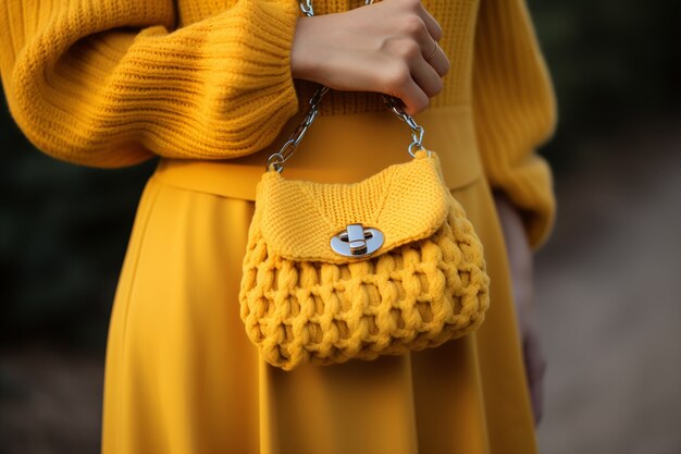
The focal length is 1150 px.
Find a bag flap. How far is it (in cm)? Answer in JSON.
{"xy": [353, 204], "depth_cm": 104.3}
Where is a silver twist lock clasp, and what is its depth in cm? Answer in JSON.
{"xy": [357, 241], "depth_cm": 100.1}
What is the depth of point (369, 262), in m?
1.006
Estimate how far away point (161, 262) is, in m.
1.115
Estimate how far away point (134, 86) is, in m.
1.070
